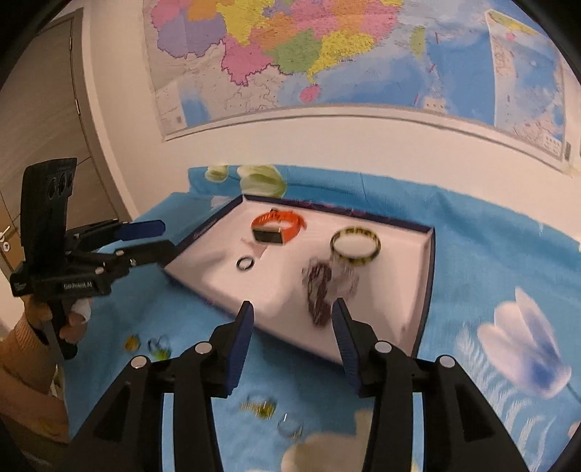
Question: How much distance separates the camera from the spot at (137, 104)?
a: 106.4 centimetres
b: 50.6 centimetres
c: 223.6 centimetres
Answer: b: 50.6 centimetres

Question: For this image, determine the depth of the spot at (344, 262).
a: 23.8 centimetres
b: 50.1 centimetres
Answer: a: 23.8 centimetres

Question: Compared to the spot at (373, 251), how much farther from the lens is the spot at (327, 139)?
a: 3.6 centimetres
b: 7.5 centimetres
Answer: b: 7.5 centimetres

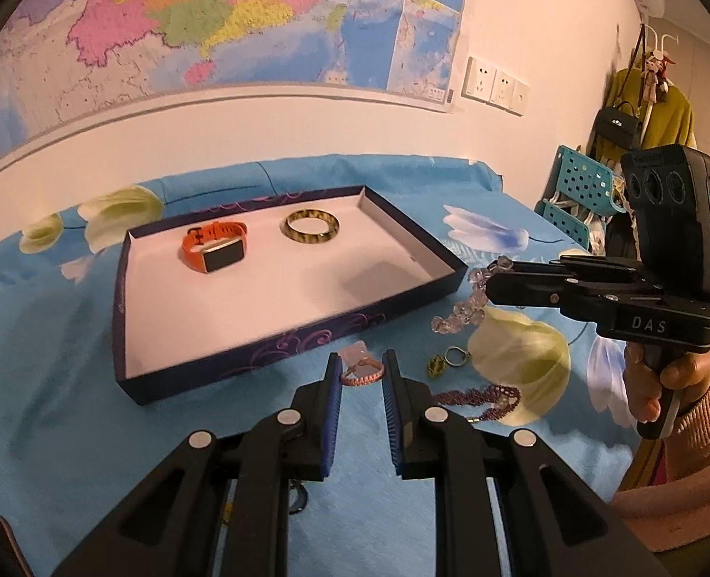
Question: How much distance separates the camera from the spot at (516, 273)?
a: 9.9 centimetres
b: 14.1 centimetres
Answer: b: 14.1 centimetres

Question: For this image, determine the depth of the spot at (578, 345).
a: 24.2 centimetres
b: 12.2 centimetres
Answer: a: 24.2 centimetres

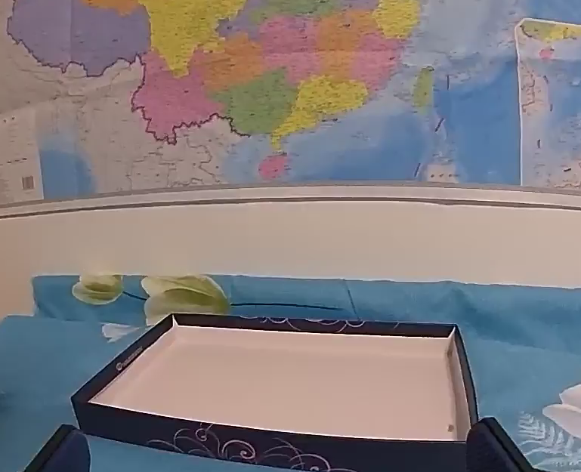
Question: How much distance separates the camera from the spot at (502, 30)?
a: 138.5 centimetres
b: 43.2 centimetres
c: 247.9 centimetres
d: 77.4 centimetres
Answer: b: 43.2 centimetres

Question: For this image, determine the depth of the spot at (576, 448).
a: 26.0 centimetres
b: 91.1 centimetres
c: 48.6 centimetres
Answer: a: 26.0 centimetres

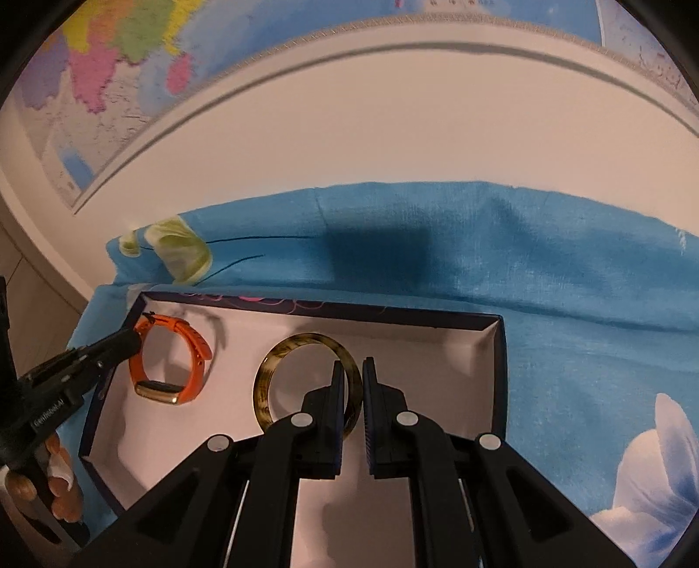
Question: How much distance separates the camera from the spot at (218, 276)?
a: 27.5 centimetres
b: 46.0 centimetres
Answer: a: 27.5 centimetres

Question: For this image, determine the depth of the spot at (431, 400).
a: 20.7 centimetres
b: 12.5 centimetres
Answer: b: 12.5 centimetres

